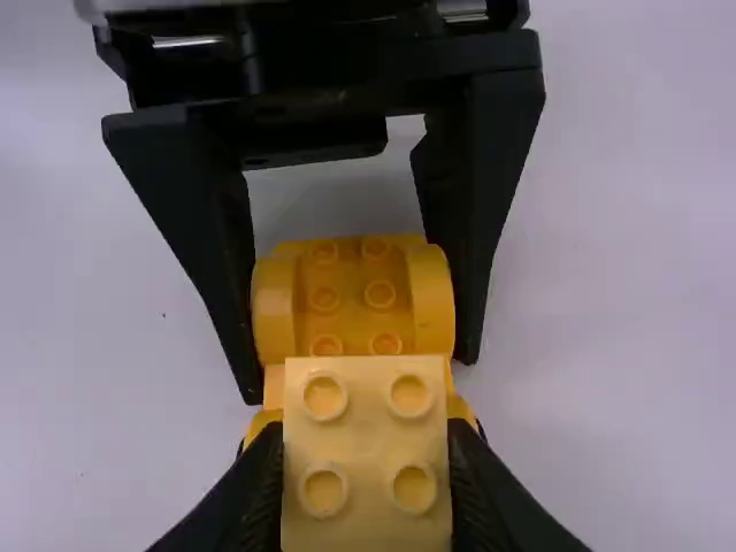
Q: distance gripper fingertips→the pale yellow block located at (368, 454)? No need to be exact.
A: 0.01 metres
